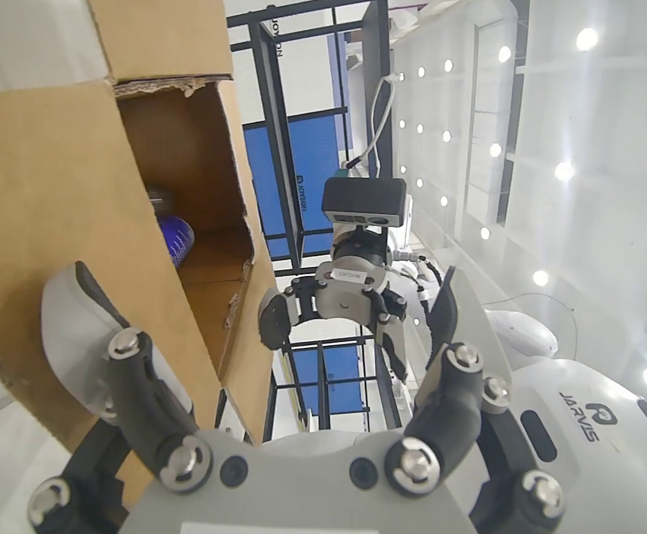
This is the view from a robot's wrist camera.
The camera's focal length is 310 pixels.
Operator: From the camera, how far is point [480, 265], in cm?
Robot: approximately 575.8 cm
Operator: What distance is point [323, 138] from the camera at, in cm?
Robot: approximately 292.1 cm
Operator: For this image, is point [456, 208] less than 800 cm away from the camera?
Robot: yes
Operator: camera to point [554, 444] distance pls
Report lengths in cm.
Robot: approximately 37.6 cm
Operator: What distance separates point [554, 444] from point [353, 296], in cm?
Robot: approximately 32.8 cm
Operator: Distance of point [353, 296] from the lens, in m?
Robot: approximately 0.291 m
